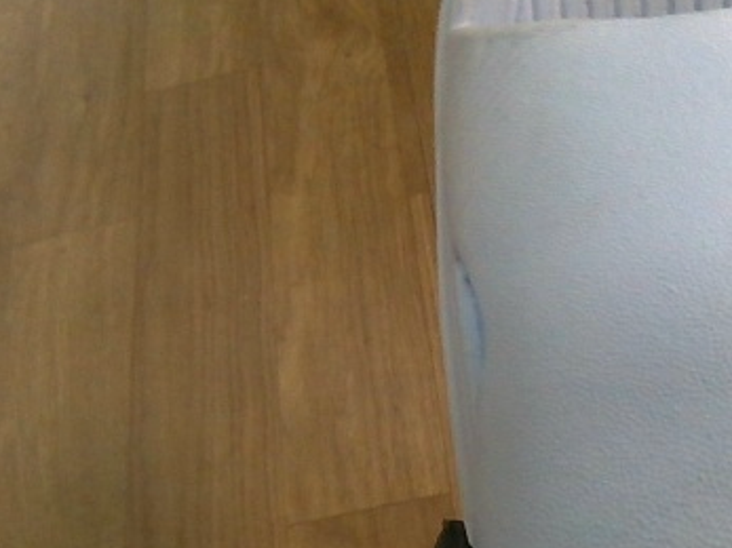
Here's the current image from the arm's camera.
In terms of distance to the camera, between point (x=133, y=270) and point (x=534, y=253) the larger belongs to point (x=133, y=270).
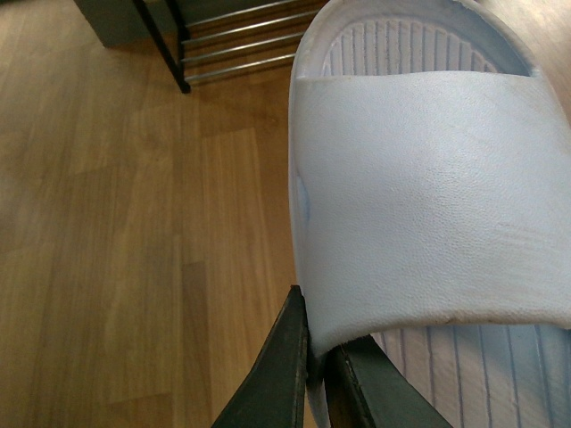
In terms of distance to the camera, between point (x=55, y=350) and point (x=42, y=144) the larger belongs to point (x=42, y=144).
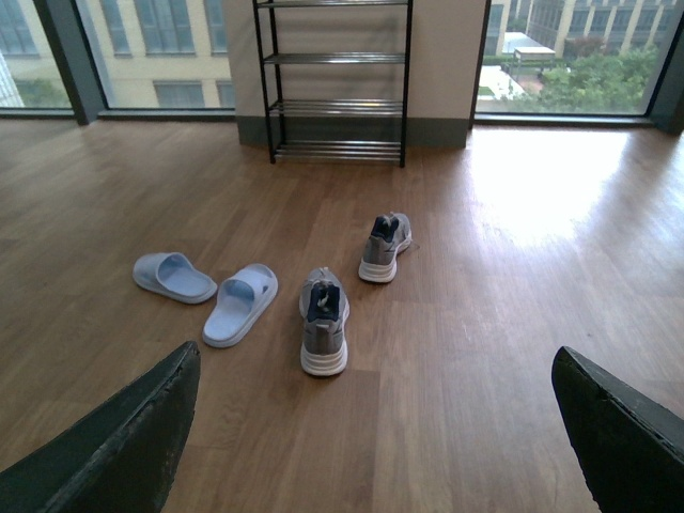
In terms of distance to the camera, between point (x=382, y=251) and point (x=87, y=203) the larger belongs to point (x=87, y=203).
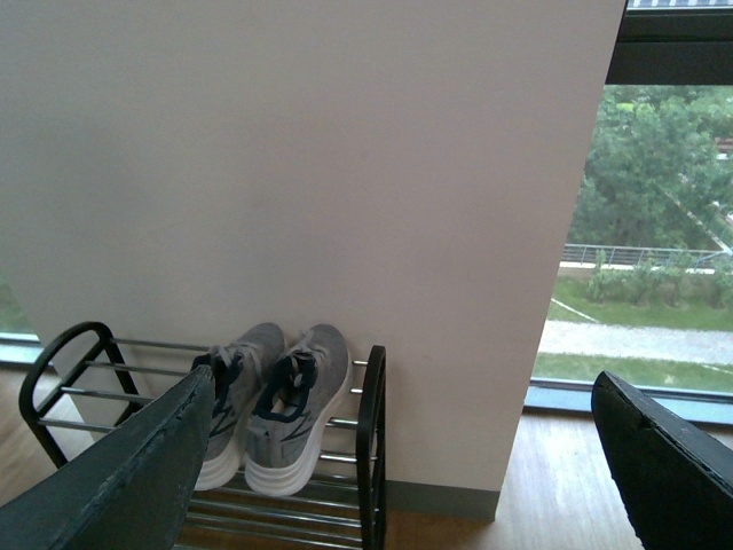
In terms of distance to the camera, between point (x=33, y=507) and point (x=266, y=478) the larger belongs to point (x=266, y=478).
